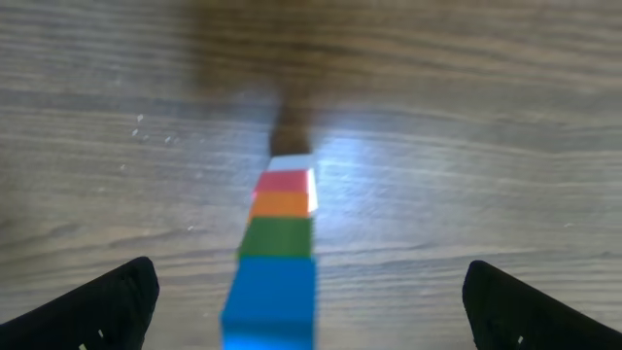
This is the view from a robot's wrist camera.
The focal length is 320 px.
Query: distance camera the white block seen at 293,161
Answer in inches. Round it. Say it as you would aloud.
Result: eight inches
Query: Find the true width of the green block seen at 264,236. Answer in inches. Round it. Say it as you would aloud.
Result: one inch
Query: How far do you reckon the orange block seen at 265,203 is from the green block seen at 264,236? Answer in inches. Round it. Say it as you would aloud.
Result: one inch
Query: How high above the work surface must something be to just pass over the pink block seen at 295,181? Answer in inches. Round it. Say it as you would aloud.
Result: two inches
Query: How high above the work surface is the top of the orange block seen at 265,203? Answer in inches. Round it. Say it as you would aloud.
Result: three inches
